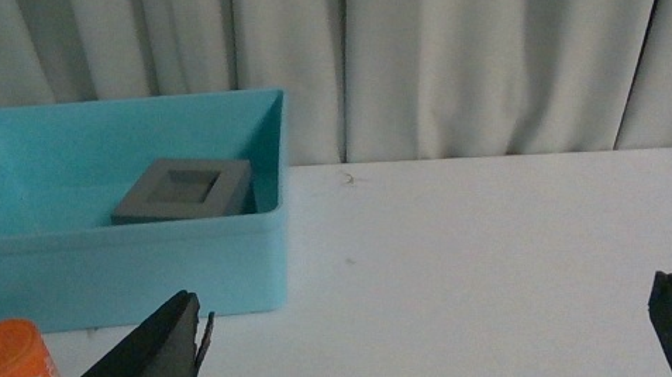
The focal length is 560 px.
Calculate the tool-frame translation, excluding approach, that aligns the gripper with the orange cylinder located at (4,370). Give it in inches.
8.1 to the left / 7.3 down

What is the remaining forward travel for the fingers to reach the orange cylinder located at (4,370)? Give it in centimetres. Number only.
13.7

